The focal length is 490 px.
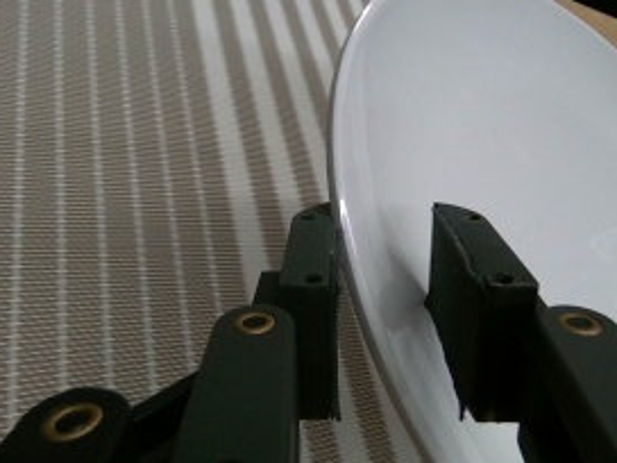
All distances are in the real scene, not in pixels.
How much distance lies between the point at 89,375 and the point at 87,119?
102 millimetres

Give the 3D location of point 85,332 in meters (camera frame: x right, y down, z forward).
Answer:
(-0.071, 0.032, 0.163)

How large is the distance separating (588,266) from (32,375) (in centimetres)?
19.1

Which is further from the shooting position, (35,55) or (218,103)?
(218,103)

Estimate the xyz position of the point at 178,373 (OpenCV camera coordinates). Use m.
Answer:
(-0.043, 0.047, 0.169)

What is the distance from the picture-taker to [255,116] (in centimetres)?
24.2

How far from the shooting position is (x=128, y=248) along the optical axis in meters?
0.183

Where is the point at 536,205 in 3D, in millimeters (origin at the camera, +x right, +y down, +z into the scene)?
(85, -10, 178)

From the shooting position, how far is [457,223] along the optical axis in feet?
0.296

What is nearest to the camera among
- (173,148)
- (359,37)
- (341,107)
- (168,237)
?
(341,107)

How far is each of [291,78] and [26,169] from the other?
0.461 ft

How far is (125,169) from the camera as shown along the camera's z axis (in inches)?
7.79

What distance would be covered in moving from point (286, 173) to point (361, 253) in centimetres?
14.4

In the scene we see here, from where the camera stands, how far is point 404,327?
0.093 metres

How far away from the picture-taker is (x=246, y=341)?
66mm

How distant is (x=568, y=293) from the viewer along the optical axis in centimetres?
17.0

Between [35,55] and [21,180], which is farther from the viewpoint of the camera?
[35,55]

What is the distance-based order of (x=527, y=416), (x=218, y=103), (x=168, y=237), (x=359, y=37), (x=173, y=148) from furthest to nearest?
(x=218, y=103) > (x=173, y=148) > (x=168, y=237) > (x=359, y=37) > (x=527, y=416)

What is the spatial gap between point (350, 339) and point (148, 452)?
0.144m

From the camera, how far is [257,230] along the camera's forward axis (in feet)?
0.691

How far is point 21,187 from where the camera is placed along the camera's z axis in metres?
0.178

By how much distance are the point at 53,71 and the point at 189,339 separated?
12.4cm

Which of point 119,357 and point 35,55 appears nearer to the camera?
point 119,357
